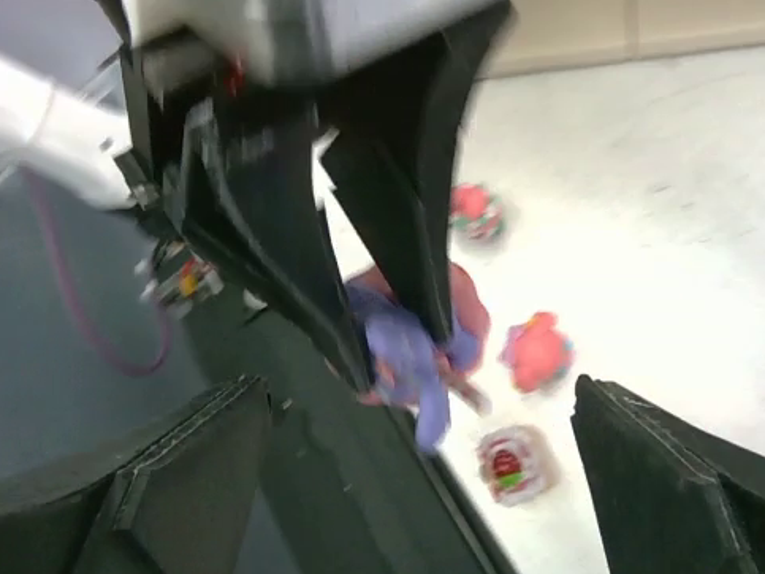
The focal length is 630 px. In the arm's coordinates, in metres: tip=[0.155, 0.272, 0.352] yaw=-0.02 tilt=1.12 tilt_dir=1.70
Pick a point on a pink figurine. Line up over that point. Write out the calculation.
Pink figurine: at (537, 352)
Spot straight below the gripper: (551, 395)
Gap right in the image ≈ -0.004 m
Gap up in the image ≈ 0.028 m
Image right, in the arm's axes = (cos(yaw), sin(yaw)) = (cos(-0.02), sin(-0.02)) = (1.000, -0.020)
Image up, in the arm's axes = (-sin(yaw), cos(yaw)) = (0.020, 1.000)
Move = gap right × image right + gap up × image up = -0.004 × (1.000, -0.020) + 0.028 × (0.020, 1.000) = (-0.003, 0.028) m
Target = tip + move = (0.155, 0.272) + (-0.003, 0.028) = (0.152, 0.300) m
Distance to move = √((-0.003)² + 0.028²) = 0.028 m
Lined up before moving (within 0.02 m)? 0.028 ≥ 0.02, so no
